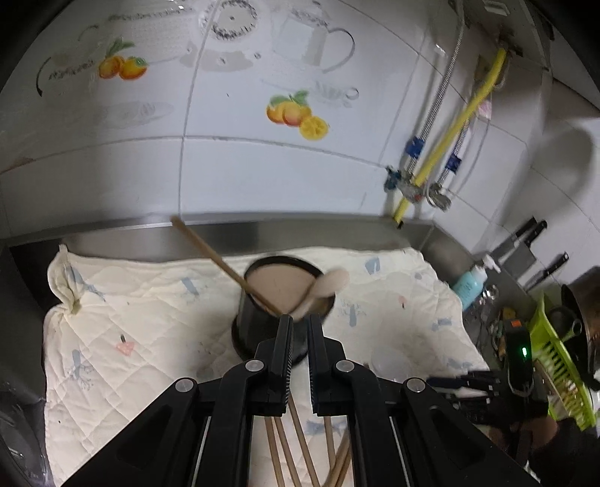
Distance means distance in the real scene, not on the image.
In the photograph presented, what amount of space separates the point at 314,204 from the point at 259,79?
0.228 metres

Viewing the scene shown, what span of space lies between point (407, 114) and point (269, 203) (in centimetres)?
30.9

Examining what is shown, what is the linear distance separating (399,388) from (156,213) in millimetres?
329

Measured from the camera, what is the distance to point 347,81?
258 millimetres

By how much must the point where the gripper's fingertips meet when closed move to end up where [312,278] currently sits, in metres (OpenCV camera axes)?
(0.015, -0.012, 0.158)

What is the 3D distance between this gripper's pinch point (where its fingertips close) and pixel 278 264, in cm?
16.5

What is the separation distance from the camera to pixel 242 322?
0.819ft

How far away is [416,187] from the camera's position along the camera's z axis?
1.245 ft

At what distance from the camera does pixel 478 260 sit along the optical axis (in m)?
0.502

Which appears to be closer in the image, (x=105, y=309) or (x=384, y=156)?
(x=105, y=309)

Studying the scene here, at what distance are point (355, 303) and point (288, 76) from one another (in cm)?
38.3

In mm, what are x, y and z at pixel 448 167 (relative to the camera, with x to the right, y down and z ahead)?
(341, -213, 423)

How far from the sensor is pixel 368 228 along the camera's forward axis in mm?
465

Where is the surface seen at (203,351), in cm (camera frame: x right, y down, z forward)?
(-12.5, 11.8, 26.4)

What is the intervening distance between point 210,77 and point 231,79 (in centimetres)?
2.6

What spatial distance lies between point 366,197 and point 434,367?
352 millimetres

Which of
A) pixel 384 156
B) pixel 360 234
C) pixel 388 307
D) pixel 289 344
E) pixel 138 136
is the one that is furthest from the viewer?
pixel 360 234

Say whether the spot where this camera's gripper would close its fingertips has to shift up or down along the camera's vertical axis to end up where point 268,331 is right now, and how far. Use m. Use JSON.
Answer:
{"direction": "down", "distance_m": 0.038}

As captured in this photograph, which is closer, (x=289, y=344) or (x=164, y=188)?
(x=289, y=344)

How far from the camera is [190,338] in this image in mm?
269

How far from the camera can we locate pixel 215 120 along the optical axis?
23.0cm

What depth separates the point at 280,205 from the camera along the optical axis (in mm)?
363

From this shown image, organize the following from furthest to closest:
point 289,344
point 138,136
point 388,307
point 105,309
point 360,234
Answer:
point 360,234
point 388,307
point 105,309
point 138,136
point 289,344

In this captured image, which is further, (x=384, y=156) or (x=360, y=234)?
(x=360, y=234)

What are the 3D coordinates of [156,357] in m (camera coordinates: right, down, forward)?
(-0.180, 0.122, 0.231)

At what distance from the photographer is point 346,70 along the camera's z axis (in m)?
0.244

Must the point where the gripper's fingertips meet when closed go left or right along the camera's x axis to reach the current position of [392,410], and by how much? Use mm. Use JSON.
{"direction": "right", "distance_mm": 32}
